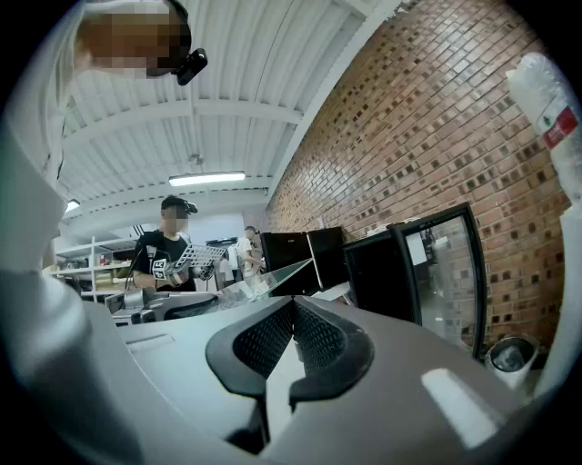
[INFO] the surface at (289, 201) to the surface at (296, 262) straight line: 1.48 metres
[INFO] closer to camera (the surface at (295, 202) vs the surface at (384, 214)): the surface at (384, 214)
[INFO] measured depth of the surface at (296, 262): 0.90 metres
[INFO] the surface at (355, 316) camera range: 0.07 metres
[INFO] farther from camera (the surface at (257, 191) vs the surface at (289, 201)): the surface at (257, 191)
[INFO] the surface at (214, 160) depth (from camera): 2.13 metres
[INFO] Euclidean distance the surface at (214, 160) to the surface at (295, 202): 1.68 metres
